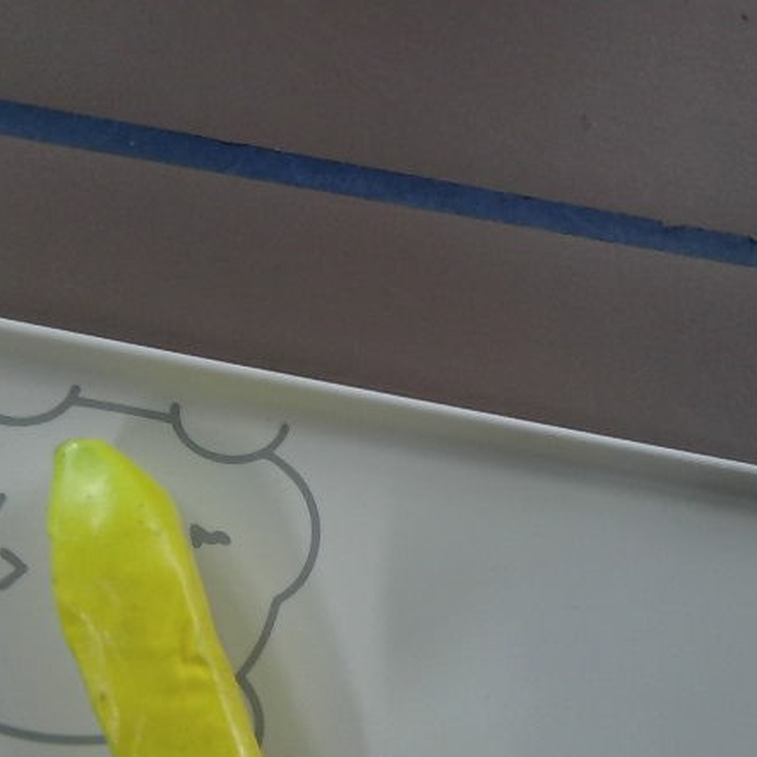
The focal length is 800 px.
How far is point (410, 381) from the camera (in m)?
0.227
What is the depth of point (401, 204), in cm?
23.3
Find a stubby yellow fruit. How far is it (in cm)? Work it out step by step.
Position in the image: (166, 701)
Edge pixels: (79, 664), (209, 618)
Apparent size = √((209 - 79)² + (664 - 618)²) = 138 px
Physical size ≈ 2.9 cm
Depth = focal length · physical size / apparent size = 800 · 2.9 / 138 = 16.8 cm
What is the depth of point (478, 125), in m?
0.241
